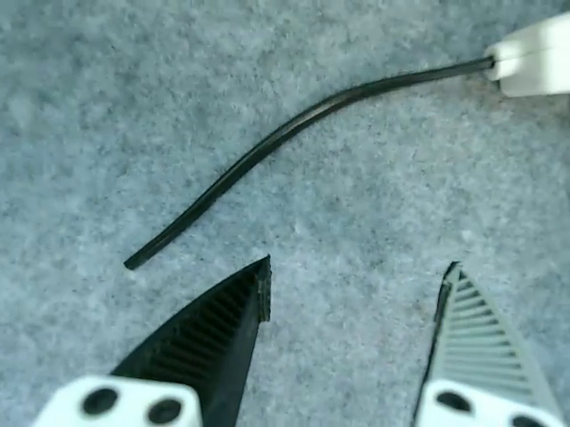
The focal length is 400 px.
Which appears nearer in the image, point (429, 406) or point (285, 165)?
point (429, 406)

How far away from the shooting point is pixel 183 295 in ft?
0.439

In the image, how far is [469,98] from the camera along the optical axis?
13.2cm

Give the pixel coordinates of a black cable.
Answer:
(266, 148)

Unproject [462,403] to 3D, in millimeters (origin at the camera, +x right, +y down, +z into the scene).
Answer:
(32, 34, 73)

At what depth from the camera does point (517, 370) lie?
8.1 cm

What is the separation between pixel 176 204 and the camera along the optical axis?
0.131 metres

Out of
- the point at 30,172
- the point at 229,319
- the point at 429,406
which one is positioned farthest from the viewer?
the point at 30,172

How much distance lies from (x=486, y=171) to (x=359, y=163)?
43mm

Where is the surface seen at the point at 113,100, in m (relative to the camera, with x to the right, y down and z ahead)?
(-0.054, -0.035, 0.126)

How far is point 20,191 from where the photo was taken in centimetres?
12.7

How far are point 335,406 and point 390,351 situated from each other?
2.7 centimetres

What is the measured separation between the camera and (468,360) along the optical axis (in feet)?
0.278

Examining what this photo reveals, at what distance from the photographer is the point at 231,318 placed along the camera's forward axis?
0.337 ft

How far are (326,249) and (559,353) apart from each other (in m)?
0.094

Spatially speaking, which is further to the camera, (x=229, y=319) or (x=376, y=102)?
(x=376, y=102)

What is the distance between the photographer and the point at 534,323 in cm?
14.3

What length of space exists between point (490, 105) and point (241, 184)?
86 mm
